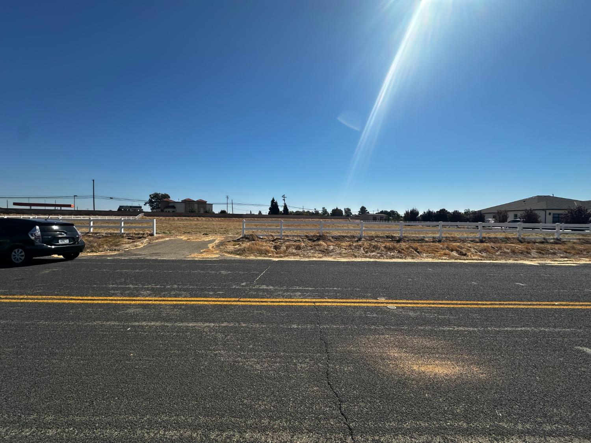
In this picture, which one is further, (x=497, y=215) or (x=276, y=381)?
(x=497, y=215)

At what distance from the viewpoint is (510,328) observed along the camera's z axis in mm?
4141

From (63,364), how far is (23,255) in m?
7.93

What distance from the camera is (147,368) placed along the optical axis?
2990 millimetres

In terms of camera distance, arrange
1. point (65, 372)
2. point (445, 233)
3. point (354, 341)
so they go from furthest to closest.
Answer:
point (445, 233) → point (354, 341) → point (65, 372)

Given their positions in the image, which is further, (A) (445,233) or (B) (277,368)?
(A) (445,233)

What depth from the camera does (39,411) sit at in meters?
2.34

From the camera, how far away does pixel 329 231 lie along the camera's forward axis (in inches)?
718

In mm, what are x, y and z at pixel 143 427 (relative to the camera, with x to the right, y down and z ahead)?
(-1136, 1534, 2197)

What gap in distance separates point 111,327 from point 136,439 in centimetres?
240

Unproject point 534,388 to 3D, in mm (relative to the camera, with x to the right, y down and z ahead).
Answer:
(2193, 1534, 2699)

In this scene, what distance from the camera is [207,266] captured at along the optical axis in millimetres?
9039

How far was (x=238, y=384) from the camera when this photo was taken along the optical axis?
2725mm

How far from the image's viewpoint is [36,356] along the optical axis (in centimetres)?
318

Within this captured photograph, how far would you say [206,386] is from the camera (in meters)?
2.67

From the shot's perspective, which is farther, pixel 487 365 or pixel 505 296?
pixel 505 296

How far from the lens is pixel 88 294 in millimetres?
5625

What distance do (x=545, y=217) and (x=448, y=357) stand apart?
218 ft

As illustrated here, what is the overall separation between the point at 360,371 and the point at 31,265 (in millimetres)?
10259

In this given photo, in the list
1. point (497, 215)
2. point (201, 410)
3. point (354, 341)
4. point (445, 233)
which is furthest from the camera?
point (497, 215)

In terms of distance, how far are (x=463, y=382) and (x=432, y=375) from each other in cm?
27

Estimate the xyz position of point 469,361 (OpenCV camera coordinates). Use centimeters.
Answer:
(189, 153, 321)

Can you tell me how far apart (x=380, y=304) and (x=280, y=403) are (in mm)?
3206
